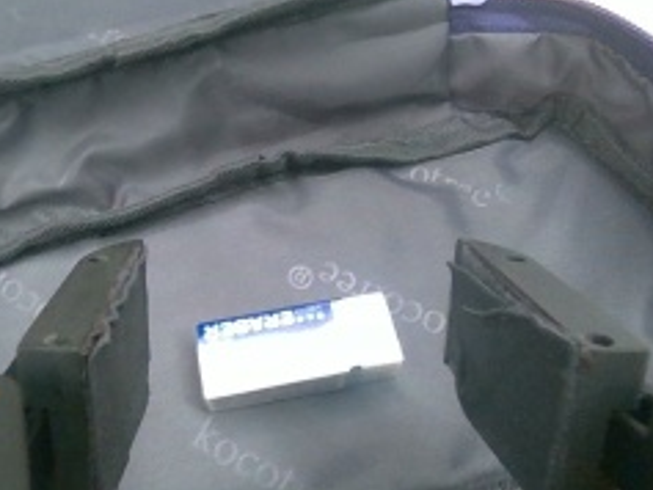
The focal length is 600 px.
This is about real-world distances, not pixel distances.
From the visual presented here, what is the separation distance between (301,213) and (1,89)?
0.269 ft

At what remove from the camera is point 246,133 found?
6.49 inches

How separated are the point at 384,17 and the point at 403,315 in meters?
0.079

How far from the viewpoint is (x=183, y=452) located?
0.414 feet

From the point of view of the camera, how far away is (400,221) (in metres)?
0.159

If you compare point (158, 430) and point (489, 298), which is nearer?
point (489, 298)

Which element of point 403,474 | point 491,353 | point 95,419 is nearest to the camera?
point 95,419

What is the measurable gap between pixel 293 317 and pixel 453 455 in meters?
0.043

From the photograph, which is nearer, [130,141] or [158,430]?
[158,430]

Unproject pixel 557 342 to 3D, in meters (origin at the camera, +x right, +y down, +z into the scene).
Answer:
(0.027, 0.012, 0.075)

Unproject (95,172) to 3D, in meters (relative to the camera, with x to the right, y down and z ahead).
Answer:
(-0.062, -0.020, 0.154)

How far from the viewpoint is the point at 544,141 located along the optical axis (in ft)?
0.575

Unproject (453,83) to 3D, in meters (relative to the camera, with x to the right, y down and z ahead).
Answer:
(0.035, -0.046, 0.177)

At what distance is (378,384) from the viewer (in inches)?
5.36

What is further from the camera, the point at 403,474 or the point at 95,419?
the point at 403,474

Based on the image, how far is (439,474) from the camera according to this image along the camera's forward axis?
0.405ft

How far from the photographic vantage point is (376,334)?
13.3cm

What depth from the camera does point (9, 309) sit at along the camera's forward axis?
13.6cm

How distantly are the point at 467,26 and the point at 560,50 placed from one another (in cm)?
2.5

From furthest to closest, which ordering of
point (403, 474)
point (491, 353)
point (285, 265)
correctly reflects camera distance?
point (285, 265) → point (403, 474) → point (491, 353)

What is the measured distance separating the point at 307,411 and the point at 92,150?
0.087 m

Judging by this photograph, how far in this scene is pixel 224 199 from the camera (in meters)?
0.159

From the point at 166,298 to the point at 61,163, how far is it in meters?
0.047
